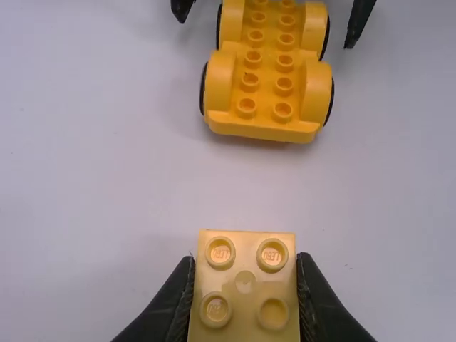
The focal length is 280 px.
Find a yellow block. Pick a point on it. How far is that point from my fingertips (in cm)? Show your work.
Where the fingertips would meet: at (235, 274), depth ≈ 9.5 cm
Yellow block: at (225, 304), depth ≈ 6.3 cm
Ahead = object depth - fingertip depth = 6.3 - 9.5 = -3.2 cm
Right of the fingertips ≈ -0.2 cm
Down from the fingertips ≈ -0.4 cm
Total distance = sqrt(ahead^2 + right^2 + down^2) = sqrt((-3.2)^2 + (-0.2)^2 + (-0.4)^2) = 3.2 cm
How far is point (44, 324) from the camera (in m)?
0.102
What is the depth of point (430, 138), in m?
0.148
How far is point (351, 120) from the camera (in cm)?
15.2
